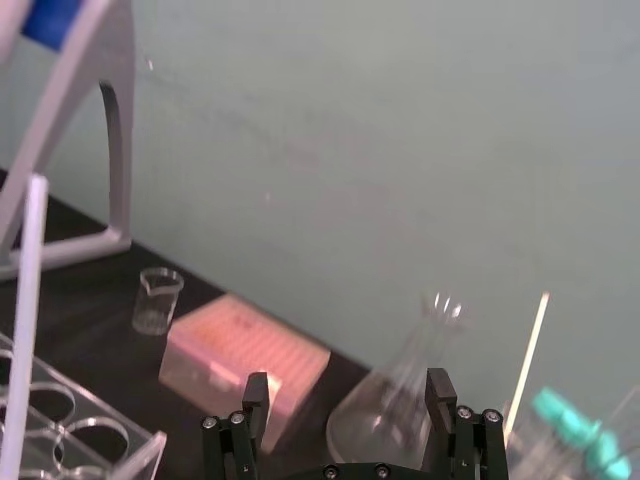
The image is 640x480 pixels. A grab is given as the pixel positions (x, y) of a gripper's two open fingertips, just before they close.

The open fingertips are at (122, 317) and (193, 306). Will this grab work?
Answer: Yes

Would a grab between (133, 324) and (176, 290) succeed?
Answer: Yes

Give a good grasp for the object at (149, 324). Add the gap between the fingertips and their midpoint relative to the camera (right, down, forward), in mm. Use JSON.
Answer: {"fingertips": [[122, 299], [187, 310]], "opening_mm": 60, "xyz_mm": [-162, 57, 379]}

